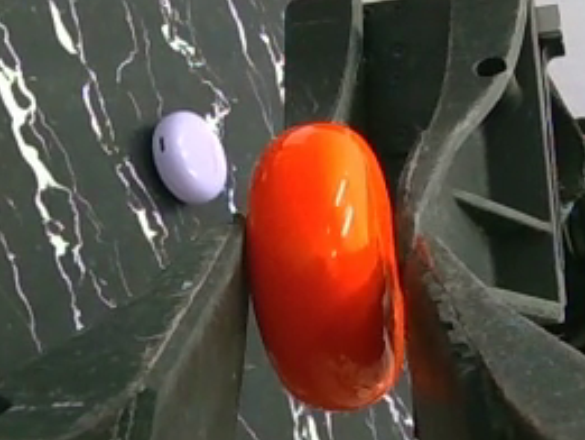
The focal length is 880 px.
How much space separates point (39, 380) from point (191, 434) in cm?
1.7

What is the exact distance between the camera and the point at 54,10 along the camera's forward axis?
0.41 m

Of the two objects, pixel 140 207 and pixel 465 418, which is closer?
pixel 465 418

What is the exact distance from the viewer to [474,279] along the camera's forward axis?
0.386 feet

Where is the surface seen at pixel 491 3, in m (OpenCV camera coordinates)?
(0.055, -0.059, 0.235)

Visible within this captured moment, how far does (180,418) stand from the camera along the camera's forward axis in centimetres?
8.8

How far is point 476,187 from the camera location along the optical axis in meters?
0.21

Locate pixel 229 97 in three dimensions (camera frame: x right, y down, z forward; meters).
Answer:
(-0.039, -0.077, 0.550)

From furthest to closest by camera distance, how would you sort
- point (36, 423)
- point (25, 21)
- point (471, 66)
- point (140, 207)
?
1. point (140, 207)
2. point (25, 21)
3. point (471, 66)
4. point (36, 423)

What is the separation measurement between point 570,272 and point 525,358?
24.4 centimetres

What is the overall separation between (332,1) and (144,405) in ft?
0.64

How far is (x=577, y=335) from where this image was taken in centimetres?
32.9

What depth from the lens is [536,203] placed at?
0.23m

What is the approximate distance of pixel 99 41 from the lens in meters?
0.44

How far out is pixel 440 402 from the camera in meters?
0.09

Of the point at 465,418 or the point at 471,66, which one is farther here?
the point at 471,66

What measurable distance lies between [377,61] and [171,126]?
211 millimetres

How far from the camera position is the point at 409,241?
0.468 ft

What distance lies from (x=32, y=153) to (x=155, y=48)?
5.42 inches

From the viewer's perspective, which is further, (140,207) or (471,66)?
(140,207)

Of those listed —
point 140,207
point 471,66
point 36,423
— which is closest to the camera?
point 36,423

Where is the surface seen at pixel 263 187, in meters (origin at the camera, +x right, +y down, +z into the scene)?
(-0.005, -0.005, 0.144)

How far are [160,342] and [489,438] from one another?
4.0 cm
